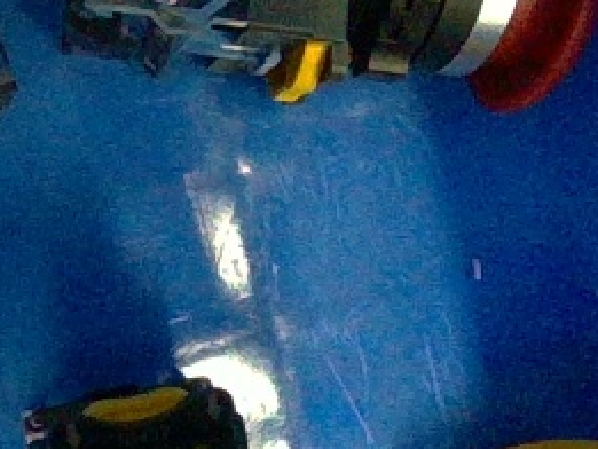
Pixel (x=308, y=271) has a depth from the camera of 16.2 cm.
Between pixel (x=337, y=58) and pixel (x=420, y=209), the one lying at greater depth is pixel (x=420, y=209).
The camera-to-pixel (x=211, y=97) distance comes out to 15.9 cm.
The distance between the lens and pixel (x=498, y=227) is 17.0 cm.
